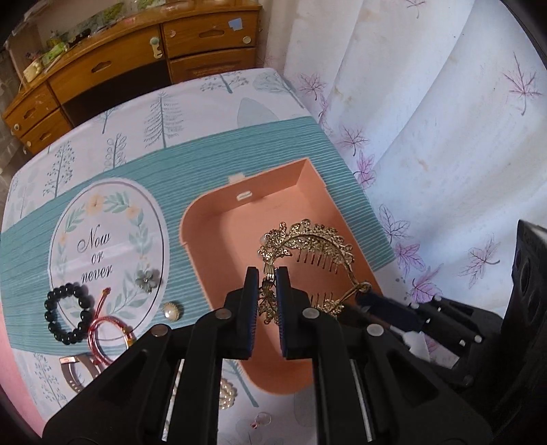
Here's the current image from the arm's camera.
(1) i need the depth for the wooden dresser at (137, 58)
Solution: Approx. 18.7 in.
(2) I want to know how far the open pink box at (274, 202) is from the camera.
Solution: Approx. 8.9 in.
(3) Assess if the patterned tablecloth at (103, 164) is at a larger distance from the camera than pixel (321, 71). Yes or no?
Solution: No.
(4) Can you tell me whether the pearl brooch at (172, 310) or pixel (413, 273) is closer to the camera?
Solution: The pearl brooch at (172, 310).
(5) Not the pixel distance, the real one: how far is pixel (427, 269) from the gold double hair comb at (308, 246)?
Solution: Approx. 14.6 in.
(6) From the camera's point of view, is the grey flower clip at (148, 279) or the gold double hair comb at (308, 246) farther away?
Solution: The grey flower clip.
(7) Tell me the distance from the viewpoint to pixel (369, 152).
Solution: Approx. 16.4 in.
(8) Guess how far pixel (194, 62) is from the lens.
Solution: Approx. 23.6 in.
